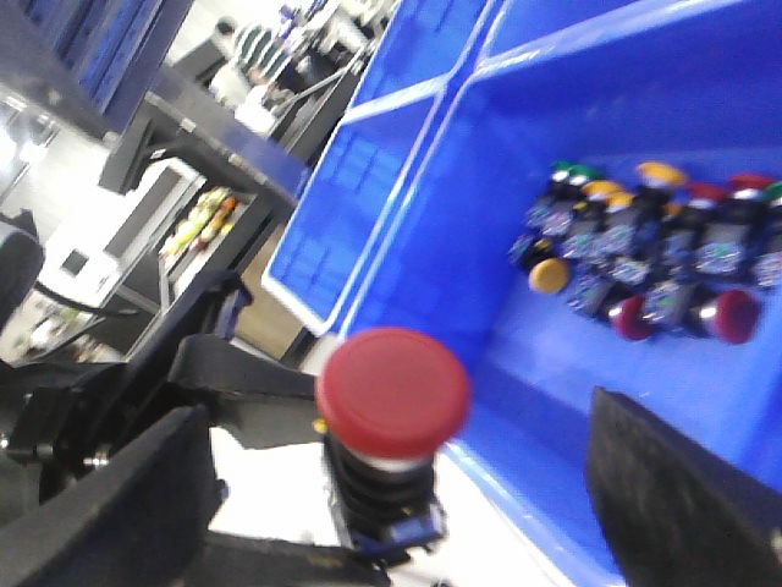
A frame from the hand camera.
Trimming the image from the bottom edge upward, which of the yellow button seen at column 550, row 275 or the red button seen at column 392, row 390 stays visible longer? the yellow button
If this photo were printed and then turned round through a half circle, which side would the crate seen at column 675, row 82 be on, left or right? left
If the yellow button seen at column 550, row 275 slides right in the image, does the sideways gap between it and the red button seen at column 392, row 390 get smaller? no
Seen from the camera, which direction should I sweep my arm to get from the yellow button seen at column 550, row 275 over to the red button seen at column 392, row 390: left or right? left
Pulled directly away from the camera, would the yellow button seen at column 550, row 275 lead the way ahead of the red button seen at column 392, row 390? yes
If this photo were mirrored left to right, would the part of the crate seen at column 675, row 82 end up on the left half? yes
